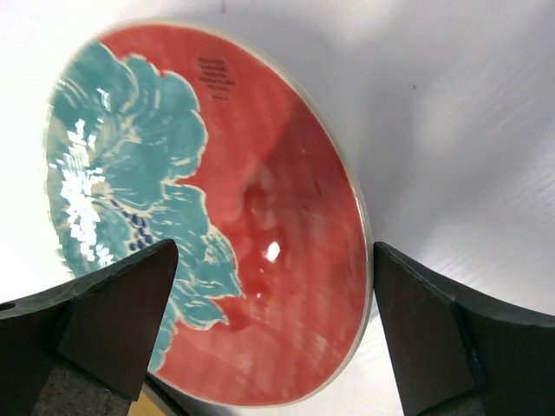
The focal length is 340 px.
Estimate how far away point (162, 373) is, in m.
0.23
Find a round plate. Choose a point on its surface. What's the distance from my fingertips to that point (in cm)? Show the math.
Where the fingertips would meet: pixel (271, 249), depth ≈ 14.9 cm
Round plate: pixel (182, 139), depth ≈ 18.2 cm
Forward = object depth - fingertip depth = 18.2 - 14.9 = 3.3 cm
Right of the fingertips ≈ -4.9 cm
Down from the fingertips ≈ -5.5 cm
Distance = sqrt(forward^2 + right^2 + down^2) = sqrt(3.3^2 + (-4.9)^2 + (-5.5)^2) = 8.1 cm
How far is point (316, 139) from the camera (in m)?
0.14
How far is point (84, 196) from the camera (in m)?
0.22
